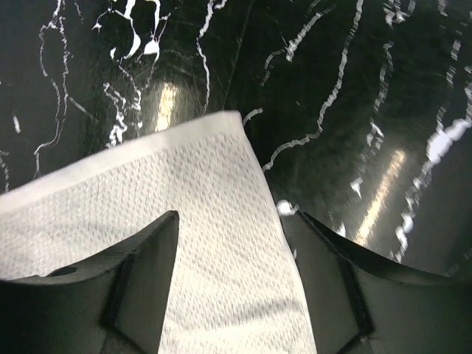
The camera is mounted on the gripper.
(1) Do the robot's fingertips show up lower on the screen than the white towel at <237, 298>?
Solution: no
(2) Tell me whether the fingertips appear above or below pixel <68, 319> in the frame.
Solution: above
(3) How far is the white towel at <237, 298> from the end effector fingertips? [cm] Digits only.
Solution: 9.5
